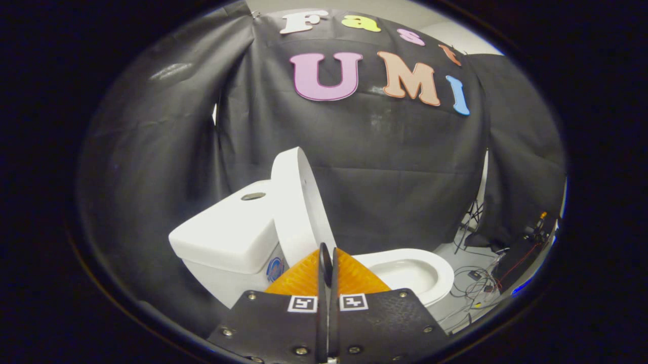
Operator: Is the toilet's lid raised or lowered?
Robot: Raised
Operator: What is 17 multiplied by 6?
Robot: 102
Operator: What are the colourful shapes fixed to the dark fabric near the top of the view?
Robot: They are letters spelling "Fast UMI".
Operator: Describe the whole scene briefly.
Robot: A gripper with orange fingers and square black-and-white markers points towards a white toilet. Black fabric hangs behind it with colourful letters attached, and cables lie on the floor to the right. The round fisheye view is surrounded by black.
Operator: Camera distance of the tank at (228, 232)?
Robot: 144 mm
Operator: Report the point-to-point distance between the tank at (228, 232) and point (186, 186).
Robot: 436 mm
Operator: distance camera point (292, 77)
Robot: 548 mm
